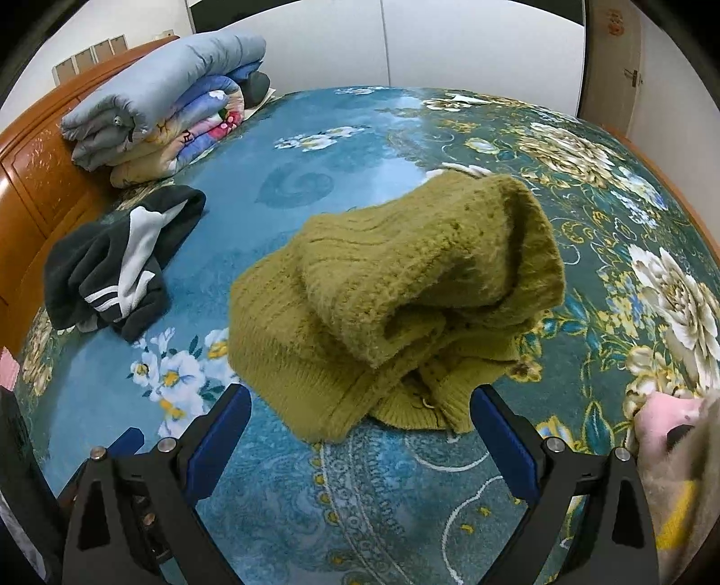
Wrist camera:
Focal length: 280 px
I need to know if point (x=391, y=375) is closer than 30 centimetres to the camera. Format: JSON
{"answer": true}
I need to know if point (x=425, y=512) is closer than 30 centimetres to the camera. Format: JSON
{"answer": true}
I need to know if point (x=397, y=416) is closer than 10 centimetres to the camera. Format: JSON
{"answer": false}
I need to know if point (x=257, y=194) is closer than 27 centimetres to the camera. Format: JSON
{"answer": false}
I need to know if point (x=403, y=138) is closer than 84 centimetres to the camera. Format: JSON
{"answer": true}
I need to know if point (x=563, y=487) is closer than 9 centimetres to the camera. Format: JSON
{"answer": true}
